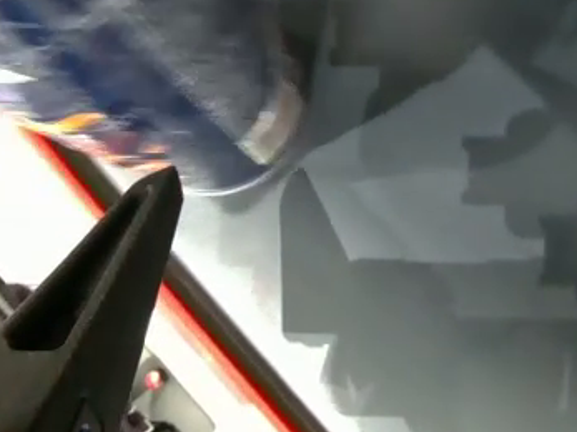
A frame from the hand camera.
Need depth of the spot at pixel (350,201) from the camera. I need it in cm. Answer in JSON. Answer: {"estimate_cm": 20.4}
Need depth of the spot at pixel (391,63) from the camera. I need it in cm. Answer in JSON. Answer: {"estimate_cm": 20.7}
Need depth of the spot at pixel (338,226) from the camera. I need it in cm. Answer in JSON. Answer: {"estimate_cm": 20.3}
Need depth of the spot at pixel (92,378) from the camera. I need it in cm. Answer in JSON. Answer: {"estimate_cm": 8.4}
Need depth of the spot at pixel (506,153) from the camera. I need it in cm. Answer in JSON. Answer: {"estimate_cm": 19.2}
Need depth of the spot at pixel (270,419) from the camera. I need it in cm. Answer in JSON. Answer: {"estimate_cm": 18.7}
